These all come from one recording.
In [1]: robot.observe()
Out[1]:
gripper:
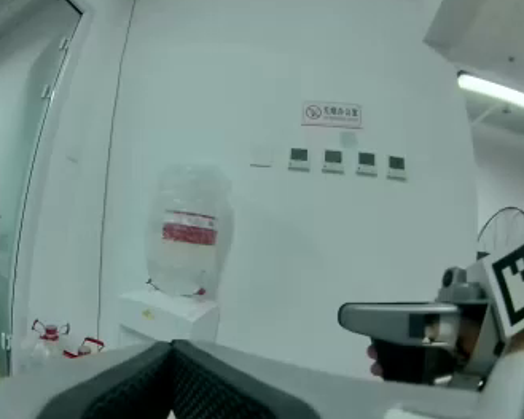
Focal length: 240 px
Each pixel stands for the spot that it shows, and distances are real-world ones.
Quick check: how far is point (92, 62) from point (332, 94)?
about 1326mm
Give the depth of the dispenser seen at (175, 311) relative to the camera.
about 665mm
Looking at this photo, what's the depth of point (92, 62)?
about 1077mm
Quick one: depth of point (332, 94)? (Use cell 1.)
about 1078mm
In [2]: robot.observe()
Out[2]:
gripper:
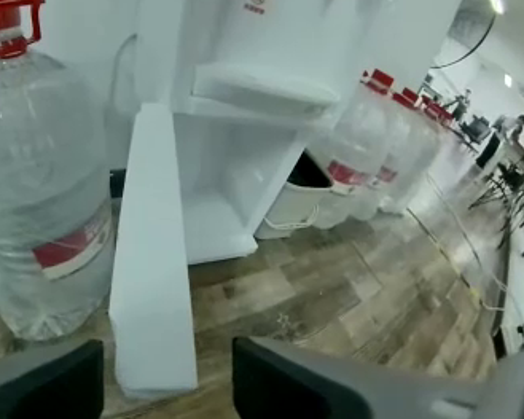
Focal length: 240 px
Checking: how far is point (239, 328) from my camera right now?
about 511mm
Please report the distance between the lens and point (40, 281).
about 244mm
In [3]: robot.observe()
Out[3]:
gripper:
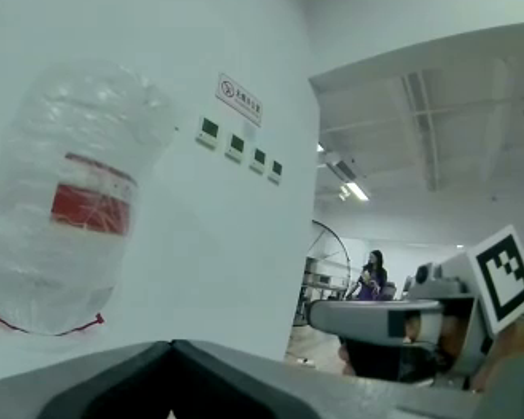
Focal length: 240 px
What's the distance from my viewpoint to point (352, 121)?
about 3654mm
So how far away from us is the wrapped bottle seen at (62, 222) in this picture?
about 239mm
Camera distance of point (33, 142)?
about 220mm
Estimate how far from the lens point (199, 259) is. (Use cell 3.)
about 756mm
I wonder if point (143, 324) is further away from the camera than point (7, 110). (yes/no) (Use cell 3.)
yes
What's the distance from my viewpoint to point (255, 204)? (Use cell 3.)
about 994mm
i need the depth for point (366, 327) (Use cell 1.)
about 201mm
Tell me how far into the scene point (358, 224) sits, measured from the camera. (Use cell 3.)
about 6715mm
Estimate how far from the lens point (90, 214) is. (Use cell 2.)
about 270mm
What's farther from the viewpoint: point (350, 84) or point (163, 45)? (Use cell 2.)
point (350, 84)
